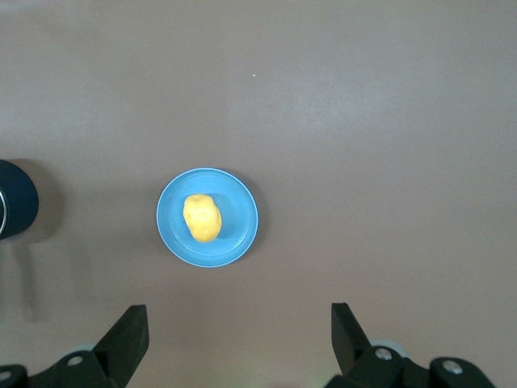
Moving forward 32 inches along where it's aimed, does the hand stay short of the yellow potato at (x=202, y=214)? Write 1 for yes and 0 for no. 0
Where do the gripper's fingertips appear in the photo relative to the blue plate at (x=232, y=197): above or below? below
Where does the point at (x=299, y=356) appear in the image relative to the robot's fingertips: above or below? below
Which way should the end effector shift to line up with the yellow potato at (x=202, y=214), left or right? left
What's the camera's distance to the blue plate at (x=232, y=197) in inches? 23.8
